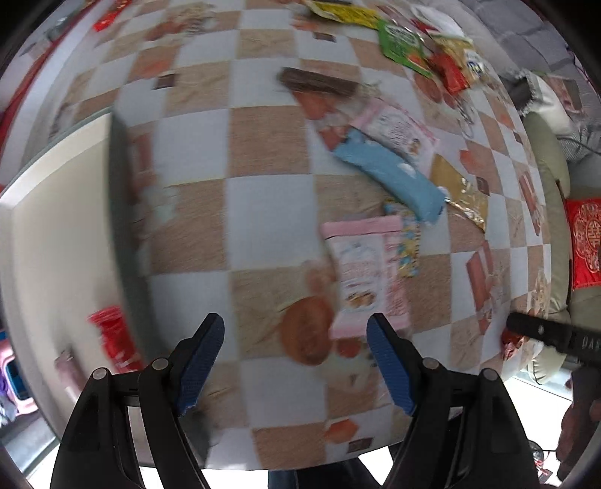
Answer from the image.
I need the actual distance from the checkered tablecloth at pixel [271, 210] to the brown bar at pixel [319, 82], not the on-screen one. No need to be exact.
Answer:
Best guess: 124 mm.
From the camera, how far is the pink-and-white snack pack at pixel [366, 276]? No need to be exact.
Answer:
150 mm, roughly.
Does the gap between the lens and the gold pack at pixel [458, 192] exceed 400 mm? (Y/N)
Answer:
N
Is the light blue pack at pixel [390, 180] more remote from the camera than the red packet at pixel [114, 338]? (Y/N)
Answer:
Y
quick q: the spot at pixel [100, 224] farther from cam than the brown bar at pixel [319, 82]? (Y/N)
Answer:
N
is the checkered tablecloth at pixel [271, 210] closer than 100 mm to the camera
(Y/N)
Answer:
N
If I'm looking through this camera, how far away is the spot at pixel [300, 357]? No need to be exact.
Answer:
About 161 mm.
